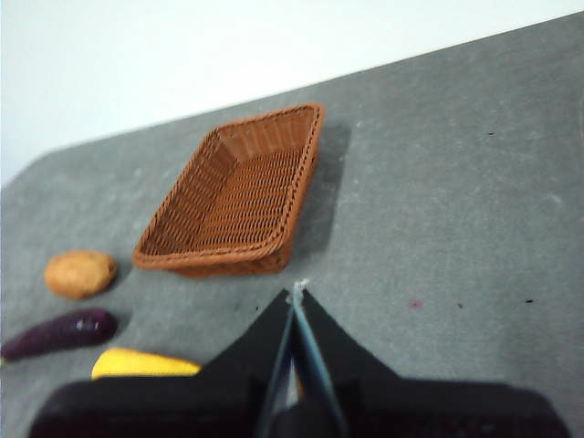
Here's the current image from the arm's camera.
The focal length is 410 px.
Query: Left or right of the gripper: the purple eggplant?
Result: The answer is left.
Query: What vertical offset, in the gripper frame, lies between the purple eggplant and the gripper's approach axis?
Result: Estimate: 0.193 m down.
Query: Is the brown wicker basket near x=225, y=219 to the gripper's left or to its right?
Result: Pretty sure it's left.
Query: Along the approach vector, what's the offset from the TCP to the brown wicker basket?
Result: About 0.388 m along the axis.
Query: how far forward must the claw go to be level with the purple eggplant
Result: 0.248 m along the approach axis.
